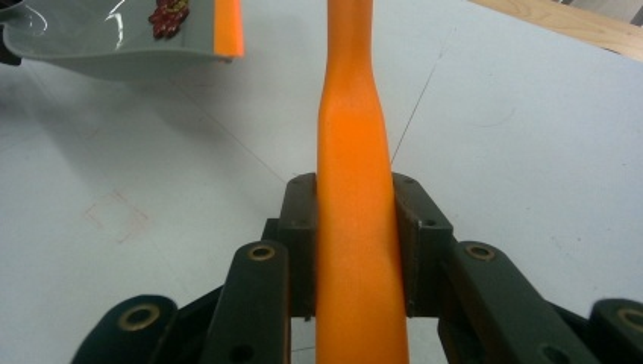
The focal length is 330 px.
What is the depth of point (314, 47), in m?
0.33
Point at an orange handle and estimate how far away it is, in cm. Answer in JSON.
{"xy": [360, 294], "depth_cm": 7.8}
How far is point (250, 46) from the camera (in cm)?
33.5
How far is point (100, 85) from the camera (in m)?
0.31
